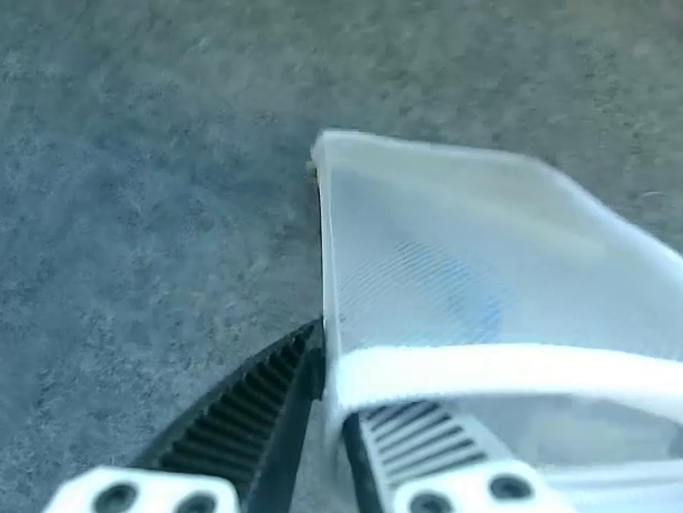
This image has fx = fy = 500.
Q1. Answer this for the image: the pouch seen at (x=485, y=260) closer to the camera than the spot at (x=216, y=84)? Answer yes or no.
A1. yes

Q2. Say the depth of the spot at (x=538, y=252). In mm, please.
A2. 266 mm

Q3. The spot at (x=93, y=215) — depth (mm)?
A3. 281 mm

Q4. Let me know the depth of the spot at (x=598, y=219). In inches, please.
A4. 11.3 in

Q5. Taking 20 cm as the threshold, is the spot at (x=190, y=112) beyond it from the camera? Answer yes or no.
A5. yes

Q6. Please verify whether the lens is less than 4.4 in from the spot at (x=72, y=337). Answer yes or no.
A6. no

